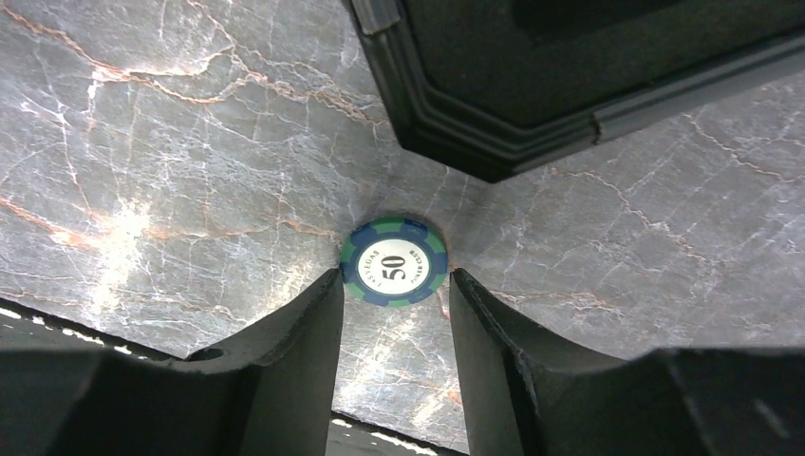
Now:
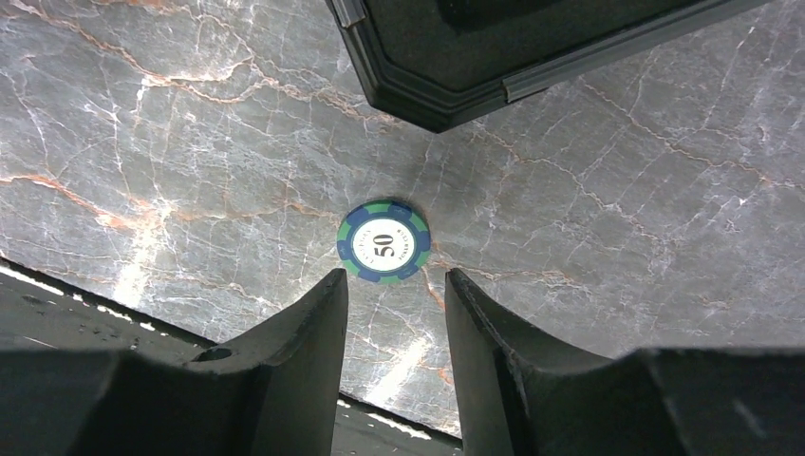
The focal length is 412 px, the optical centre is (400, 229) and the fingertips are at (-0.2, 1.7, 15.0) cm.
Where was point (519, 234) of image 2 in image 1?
[550, 254]
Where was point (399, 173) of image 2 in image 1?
[413, 187]
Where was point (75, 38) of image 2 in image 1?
[1, 18]
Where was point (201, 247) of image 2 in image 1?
[180, 268]
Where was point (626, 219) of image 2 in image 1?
[673, 239]
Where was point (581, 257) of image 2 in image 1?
[617, 279]
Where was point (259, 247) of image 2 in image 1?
[248, 268]
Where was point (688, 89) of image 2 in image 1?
[770, 92]
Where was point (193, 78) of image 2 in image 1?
[158, 72]
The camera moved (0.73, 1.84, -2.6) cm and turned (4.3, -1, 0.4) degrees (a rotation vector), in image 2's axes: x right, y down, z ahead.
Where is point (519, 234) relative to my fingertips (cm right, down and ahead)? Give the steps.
Match in image 1: (550, 254)
Lens distortion: small
With the camera's turn undone = (550, 254) rotated by (-4.3, 1, -0.4) degrees = (560, 284)
Disparity in y = 284 - 234 = 50 px
Pixels from centre = 284 - 229 = 55 px
Depth = (focal length · move down - pixels from centre · move ahead) / disparity = (412 · 1.84 - 55 · (-2.6)) / 50 = (758.08 - (-143)) / 50 = 901.08 / 50 = 18.0 cm
Right of the camera = (x - centre x) · depth / focal length = (519 - 400) · 18.0 / 412 = 5.2 cm
Down from the camera = (y - centre y) · depth / focal length = (234 - 229) · 18.0 / 412 = 0.2 cm
Offset = (right, down, depth) - fingertips = (5.2, 0.2, 18.0) - (-0.2, 1.7, 15.0) = (5.4, -1.5, 3.0) cm
Is that point where the fingertips would close? no
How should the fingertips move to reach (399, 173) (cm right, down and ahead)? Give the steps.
Match in image 1: (413, 187)
Lens distortion: small
With the camera's turn undone = (413, 187) rotated by (-4.3, 1, -0.4) degrees = (420, 218)
Disparity in y = 218 - 173 = 45 px
Pixels from centre = 218 - 229 = -11 px
Depth = (focal length · move down - pixels from centre · move ahead) / disparity = (412 · 1.84 - (-11) · (-2.6)) / 45 = (758.08 - 28.6) / 45 = 729.48 / 45 = 16.2 cm
Right of the camera = (x - centre x) · depth / focal length = (399 - 400) · 16.2 / 412 = 0.0 cm
Down from the camera = (y - centre y) · depth / focal length = (173 - 229) · 16.2 / 412 = -2.2 cm
Offset = (right, down, depth) - fingertips = (0.0, -2.2, 16.2) - (-0.2, 1.7, 15.0) = (0.2, -3.9, 1.2) cm
Is that point where the fingertips would close? no
